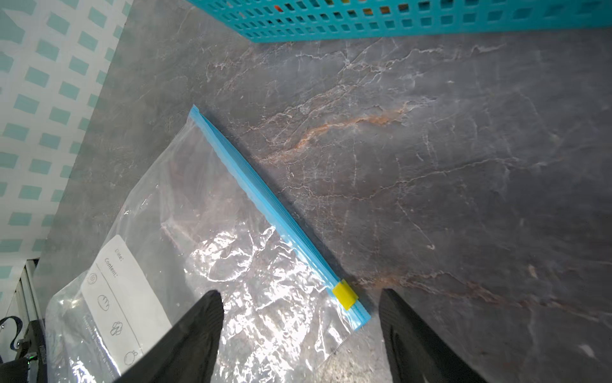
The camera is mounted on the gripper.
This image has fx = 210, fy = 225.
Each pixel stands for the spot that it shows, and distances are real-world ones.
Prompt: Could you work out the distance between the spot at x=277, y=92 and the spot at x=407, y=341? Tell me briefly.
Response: Around 19.5 centimeters, point to point.

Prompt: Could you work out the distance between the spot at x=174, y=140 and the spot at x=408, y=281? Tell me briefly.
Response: Around 29.9 centimeters, point to point.

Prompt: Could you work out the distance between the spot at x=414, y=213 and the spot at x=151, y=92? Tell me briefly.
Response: Around 41.3 centimeters, point to point.

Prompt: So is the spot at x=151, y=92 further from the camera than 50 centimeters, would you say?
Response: no

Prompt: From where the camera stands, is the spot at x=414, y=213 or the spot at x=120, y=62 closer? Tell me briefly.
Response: The spot at x=414, y=213, by the look of it.

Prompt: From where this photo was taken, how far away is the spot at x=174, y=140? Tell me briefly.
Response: Around 28.4 centimeters.

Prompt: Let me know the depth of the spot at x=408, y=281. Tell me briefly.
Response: The depth is 12.3 centimeters.

